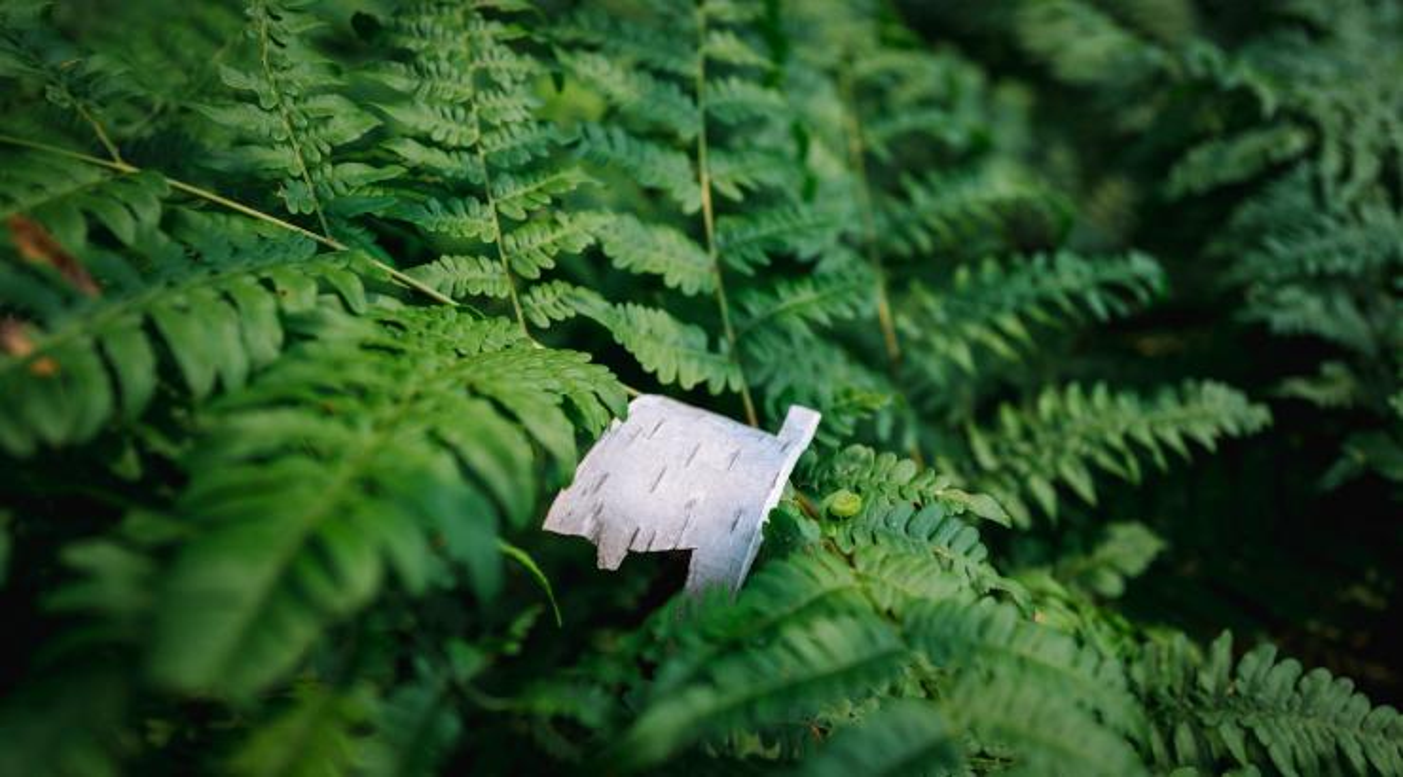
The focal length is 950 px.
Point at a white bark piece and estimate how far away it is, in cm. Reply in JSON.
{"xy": [681, 487], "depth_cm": 32.1}
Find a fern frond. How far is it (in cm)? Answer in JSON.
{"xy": [359, 484], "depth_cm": 23.9}
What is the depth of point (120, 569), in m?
0.22
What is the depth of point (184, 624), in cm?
20.4
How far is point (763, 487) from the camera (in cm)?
32.2
